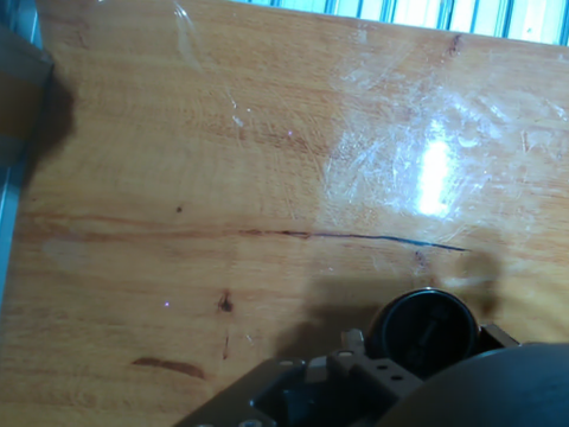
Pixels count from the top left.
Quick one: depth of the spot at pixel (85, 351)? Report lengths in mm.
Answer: Estimated at 463 millimetres.
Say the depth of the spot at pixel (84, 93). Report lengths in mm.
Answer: Roughly 467 millimetres.
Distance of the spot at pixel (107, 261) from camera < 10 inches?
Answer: no
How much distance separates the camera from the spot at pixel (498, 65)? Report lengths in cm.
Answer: The spot at pixel (498, 65) sits about 40.6 centimetres away.
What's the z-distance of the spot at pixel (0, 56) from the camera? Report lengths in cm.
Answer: The camera is 41.1 centimetres from the spot at pixel (0, 56).
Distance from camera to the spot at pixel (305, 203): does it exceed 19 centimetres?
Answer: yes
